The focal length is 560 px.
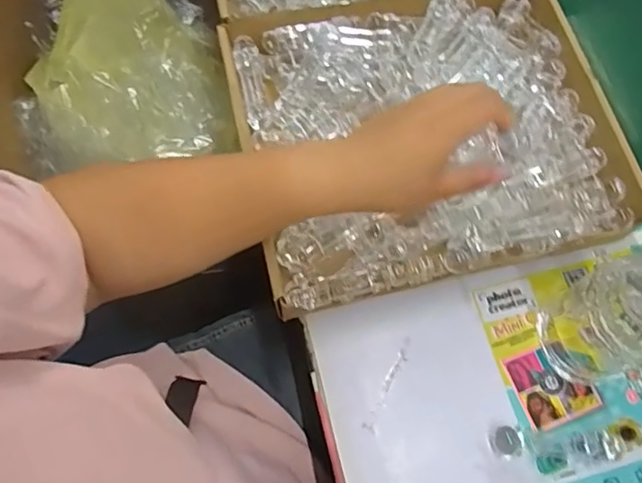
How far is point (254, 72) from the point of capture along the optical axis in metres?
0.535

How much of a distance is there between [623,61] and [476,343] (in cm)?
66.1

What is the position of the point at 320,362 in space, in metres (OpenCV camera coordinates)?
(0.000, 0.098, 0.450)

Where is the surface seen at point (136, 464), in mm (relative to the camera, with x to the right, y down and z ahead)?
(-95, 116, 293)

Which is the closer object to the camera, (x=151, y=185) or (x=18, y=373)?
(x=18, y=373)

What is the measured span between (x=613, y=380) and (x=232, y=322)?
1.192 feet

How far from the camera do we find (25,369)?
0.988ft

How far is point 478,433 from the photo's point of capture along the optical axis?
427mm

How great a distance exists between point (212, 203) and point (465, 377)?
0.242 metres

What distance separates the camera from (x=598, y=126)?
484mm

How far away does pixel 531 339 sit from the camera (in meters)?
0.454

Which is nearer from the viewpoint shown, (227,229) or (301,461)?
(227,229)

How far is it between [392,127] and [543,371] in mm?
241

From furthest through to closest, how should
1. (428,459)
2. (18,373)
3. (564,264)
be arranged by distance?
(564,264) → (428,459) → (18,373)

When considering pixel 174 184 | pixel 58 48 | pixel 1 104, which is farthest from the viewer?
pixel 58 48

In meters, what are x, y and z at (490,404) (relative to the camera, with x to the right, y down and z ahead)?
(0.135, 0.129, 0.434)

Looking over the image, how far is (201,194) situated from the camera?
1.253ft

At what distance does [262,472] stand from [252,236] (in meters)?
0.208

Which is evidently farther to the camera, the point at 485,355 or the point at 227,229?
the point at 485,355

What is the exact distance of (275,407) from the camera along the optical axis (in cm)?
52.5

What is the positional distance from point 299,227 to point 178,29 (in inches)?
19.85

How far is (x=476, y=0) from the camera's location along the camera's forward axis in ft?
1.760

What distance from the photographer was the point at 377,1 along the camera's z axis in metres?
0.524
